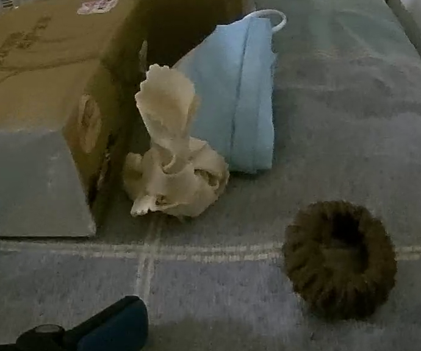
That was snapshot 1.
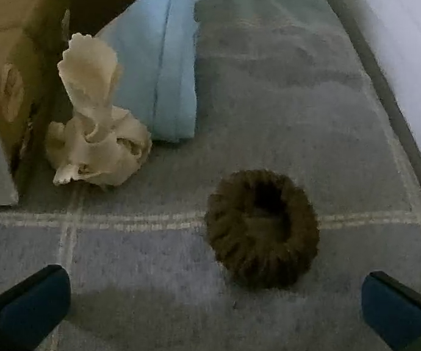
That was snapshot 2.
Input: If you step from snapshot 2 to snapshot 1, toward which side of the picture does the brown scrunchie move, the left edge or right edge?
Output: right edge
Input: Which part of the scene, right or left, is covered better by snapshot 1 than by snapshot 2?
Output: left
